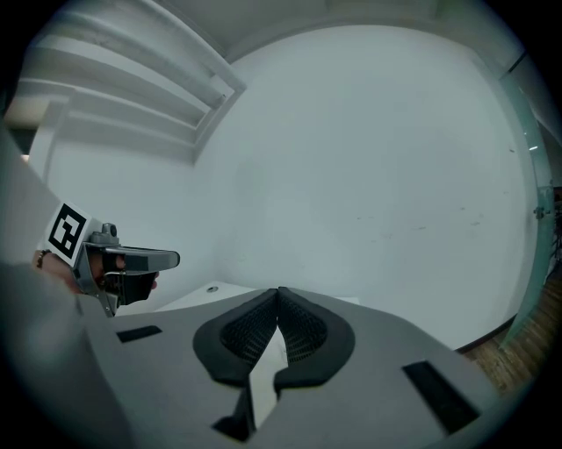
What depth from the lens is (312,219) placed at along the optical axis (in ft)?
1.931

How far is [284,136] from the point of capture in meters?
0.604

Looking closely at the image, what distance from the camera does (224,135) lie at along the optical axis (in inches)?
29.42

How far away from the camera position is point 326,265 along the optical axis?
0.574 m

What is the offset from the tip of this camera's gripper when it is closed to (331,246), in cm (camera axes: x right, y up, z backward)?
(23.2, -5.7, -45.6)

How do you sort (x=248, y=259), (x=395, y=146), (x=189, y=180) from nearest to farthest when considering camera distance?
1. (x=395, y=146)
2. (x=248, y=259)
3. (x=189, y=180)

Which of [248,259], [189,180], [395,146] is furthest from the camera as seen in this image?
[189,180]

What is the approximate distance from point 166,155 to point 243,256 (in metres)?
0.865

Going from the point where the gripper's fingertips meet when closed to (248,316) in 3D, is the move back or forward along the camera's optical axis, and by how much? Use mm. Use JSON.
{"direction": "back", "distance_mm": 37}

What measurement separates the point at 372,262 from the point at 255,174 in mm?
709

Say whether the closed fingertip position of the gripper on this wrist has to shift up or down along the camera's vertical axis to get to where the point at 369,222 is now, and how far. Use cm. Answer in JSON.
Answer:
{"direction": "up", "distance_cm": 5.2}

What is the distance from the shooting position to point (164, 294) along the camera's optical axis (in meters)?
0.600

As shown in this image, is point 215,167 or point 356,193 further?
point 215,167

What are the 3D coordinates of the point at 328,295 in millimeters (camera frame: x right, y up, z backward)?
(232, -352, -571)

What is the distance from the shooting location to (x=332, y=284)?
566mm

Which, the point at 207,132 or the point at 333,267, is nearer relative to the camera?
the point at 333,267

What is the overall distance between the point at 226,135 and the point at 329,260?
952 millimetres

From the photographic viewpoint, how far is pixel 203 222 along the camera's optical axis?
33.84 inches

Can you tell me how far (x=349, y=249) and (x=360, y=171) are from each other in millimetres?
340

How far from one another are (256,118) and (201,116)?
0.605 meters

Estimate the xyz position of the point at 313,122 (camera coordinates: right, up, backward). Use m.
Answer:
(0.161, 0.485, -0.546)

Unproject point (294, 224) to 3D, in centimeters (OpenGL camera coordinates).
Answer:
(6.6, -0.9, -62.0)

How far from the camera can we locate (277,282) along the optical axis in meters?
0.673

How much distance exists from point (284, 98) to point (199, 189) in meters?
0.808

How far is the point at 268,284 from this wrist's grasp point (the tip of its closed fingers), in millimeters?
660

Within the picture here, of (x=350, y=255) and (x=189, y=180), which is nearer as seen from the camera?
(x=350, y=255)

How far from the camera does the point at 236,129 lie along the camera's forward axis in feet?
2.324
